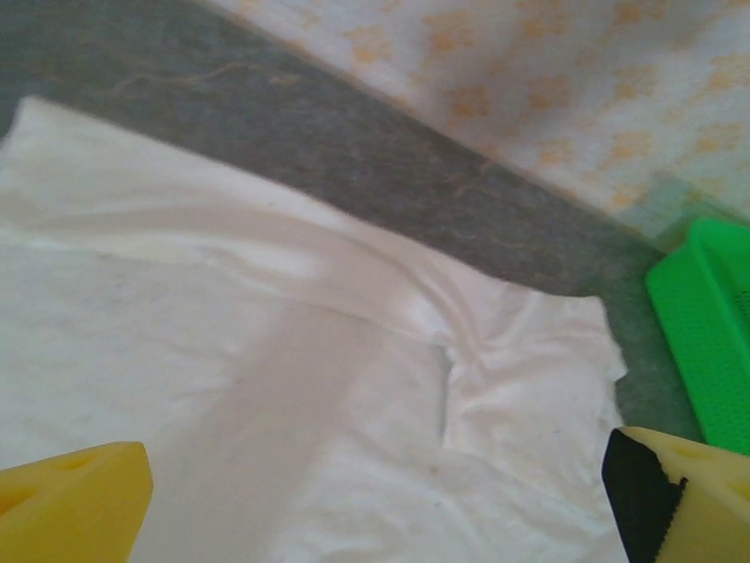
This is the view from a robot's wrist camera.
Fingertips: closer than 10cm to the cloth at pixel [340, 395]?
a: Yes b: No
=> b
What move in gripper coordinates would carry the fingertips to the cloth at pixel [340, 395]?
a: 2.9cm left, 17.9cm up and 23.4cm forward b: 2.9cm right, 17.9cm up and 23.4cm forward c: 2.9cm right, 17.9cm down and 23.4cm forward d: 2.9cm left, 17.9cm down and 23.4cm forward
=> d
